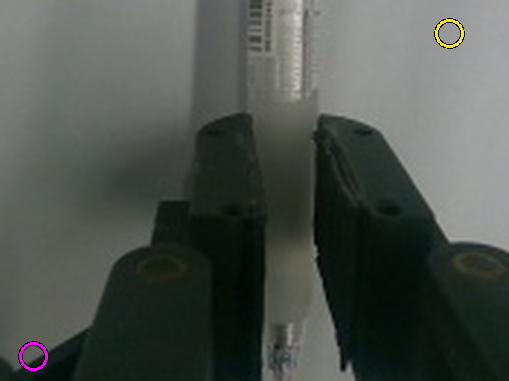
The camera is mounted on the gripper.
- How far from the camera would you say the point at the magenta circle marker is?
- 11.2 cm
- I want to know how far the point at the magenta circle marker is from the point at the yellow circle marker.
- 10.3 cm
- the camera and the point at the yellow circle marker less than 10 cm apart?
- No
